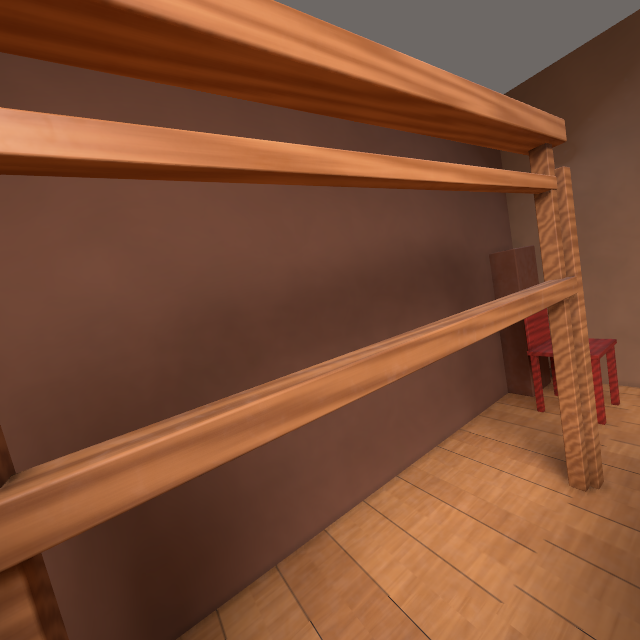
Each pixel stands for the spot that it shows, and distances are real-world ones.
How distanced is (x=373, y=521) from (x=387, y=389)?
2.278 ft

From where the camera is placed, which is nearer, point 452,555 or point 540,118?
point 540,118

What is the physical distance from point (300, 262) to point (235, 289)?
369 millimetres

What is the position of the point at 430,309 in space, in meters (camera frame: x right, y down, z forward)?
(0.775, -0.074, 2.057)

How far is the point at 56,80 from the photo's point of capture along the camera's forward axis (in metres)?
0.99

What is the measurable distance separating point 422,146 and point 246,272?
161.8 cm

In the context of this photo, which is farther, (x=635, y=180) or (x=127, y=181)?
(x=635, y=180)

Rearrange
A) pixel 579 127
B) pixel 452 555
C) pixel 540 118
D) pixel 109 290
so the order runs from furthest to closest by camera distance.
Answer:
pixel 579 127, pixel 452 555, pixel 540 118, pixel 109 290

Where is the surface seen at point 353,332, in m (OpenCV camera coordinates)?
(0.191, 0.071, 1.672)

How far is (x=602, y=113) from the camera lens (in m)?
2.13

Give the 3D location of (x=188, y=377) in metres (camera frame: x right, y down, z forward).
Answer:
(-0.536, 0.234, 1.195)

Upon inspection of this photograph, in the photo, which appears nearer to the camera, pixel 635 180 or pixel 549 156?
pixel 549 156

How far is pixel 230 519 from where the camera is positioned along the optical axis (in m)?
1.27

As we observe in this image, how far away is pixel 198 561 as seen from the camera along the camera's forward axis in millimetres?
1198

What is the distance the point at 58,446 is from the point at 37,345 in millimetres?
341

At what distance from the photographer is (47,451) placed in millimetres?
958

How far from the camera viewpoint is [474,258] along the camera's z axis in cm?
238.1

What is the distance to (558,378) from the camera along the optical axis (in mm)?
1432

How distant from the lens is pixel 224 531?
4.124 ft

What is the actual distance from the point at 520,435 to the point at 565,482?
474 millimetres

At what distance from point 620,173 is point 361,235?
6.729 feet

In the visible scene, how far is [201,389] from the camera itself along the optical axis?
1.22 metres

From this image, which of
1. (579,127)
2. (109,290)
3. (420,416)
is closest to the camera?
(109,290)
